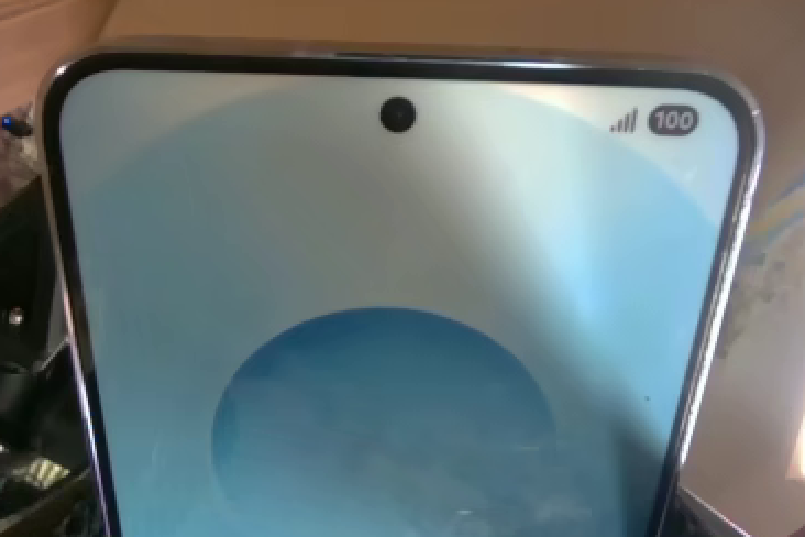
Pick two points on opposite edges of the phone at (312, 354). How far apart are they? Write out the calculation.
True size ≈ 7.0 cm
Opposite edges: (75, 354), (709, 354)
Size in the image = 709 - 75 = 634 px
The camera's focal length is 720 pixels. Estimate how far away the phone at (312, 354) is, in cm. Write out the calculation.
Distance from the camera = focal length * true size / size in the image = 720 * 7.0 / 634 = 7.9 cm
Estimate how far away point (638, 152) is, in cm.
7.0
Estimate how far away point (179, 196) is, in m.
0.073
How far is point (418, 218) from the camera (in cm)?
7.3
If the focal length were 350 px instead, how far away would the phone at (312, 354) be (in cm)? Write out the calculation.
Distance from the camera = focal length * true size / size in the image = 350 * 7.0 / 634 = 3.9 cm
